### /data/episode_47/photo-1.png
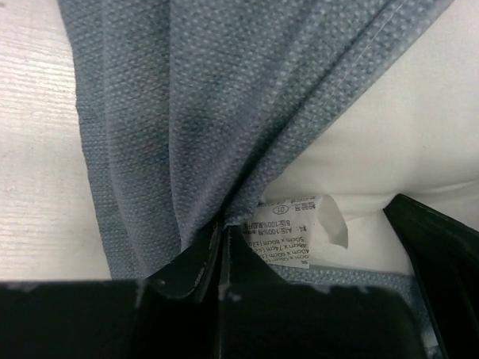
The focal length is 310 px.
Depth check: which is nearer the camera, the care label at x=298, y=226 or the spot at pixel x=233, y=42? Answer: spot at pixel x=233, y=42
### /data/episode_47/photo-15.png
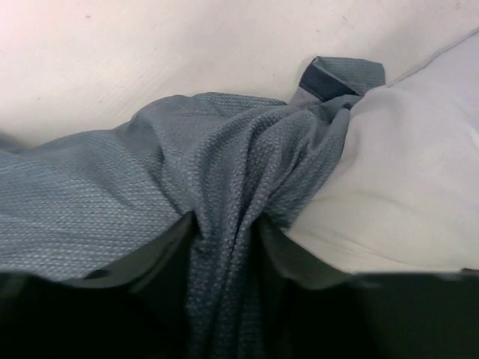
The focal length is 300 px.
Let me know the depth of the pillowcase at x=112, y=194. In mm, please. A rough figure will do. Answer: 174
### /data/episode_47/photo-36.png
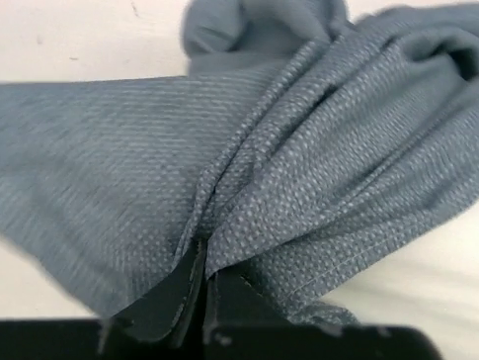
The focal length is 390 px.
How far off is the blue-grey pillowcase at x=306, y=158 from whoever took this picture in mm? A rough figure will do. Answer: 143
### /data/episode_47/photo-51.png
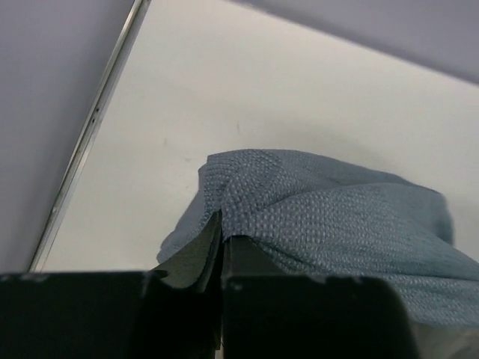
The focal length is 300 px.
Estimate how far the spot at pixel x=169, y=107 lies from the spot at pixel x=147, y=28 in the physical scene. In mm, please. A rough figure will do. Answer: 136
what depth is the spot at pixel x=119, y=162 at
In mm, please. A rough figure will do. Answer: 428
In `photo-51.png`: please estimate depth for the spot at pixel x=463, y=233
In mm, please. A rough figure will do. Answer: 432
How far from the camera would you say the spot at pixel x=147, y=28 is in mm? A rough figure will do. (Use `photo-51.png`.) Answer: 456
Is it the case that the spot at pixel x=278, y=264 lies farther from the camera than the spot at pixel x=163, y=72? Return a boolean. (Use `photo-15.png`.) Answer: False
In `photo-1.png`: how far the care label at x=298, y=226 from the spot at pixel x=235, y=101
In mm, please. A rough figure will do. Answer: 66
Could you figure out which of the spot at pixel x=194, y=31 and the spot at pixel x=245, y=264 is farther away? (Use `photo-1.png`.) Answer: spot at pixel x=194, y=31
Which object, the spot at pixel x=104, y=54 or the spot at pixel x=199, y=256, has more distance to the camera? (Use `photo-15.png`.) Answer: spot at pixel x=104, y=54
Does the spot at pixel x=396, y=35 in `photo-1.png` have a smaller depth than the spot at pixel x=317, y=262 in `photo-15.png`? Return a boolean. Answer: False
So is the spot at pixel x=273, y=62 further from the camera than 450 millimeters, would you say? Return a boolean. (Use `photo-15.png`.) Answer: False
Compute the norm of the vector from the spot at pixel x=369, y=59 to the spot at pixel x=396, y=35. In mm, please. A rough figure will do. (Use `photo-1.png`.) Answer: 12
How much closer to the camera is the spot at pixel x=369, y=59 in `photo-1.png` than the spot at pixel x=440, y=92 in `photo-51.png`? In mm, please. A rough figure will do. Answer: 338
